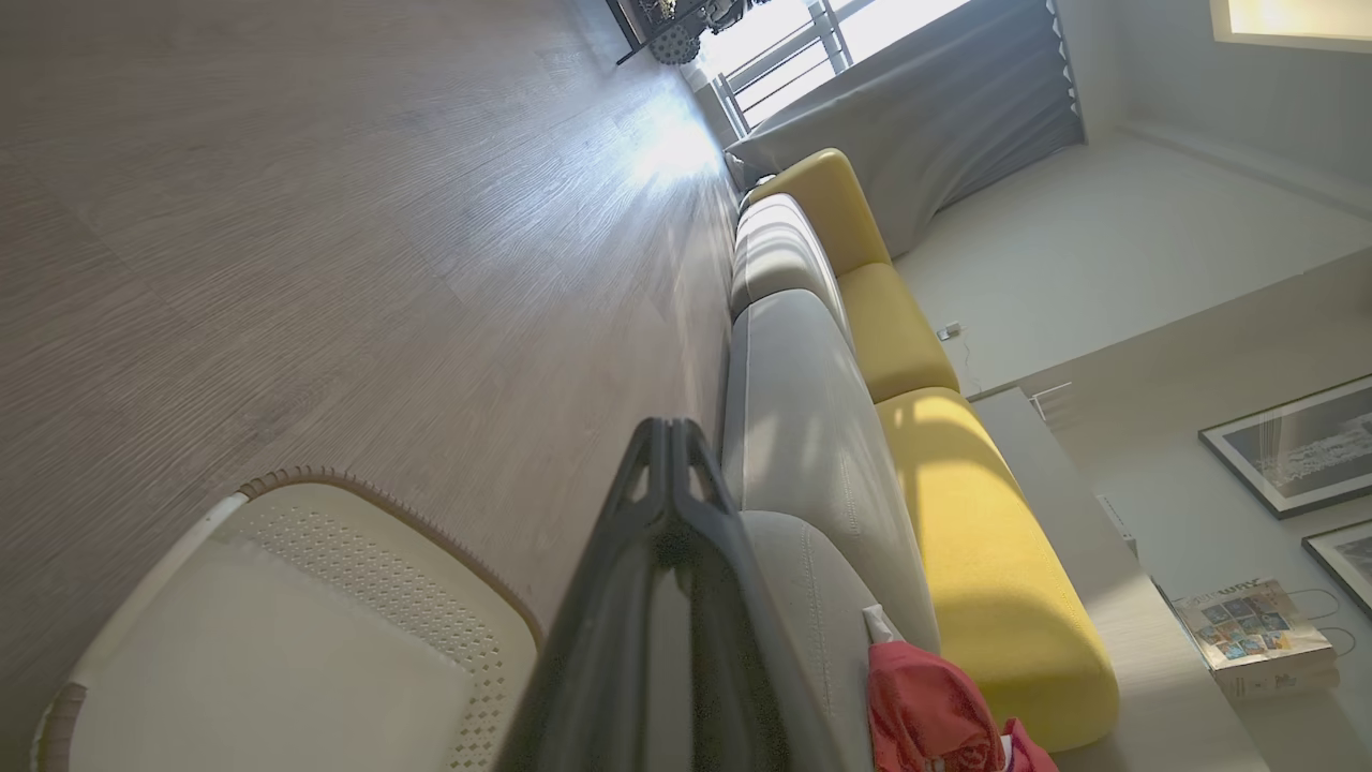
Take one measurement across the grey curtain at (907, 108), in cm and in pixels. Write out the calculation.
Actual span ≈ 111.0 cm
Endpoints: (874, 55), (963, 197)
Span in the image = sqrt((963 - 874)^2 + (197 - 55)^2) = 168 px
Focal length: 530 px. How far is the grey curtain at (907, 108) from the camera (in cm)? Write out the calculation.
Distance = focal length * actual span / span in the image = 530 * 111.0 / 168 = 350.2 cm
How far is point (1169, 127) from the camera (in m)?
2.99
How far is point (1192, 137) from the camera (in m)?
2.81
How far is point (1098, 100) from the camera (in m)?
3.29
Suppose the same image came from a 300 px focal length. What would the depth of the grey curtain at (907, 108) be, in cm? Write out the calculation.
Distance = focal length * actual span / span in the image = 300 * 111.0 / 168 = 198.2 cm
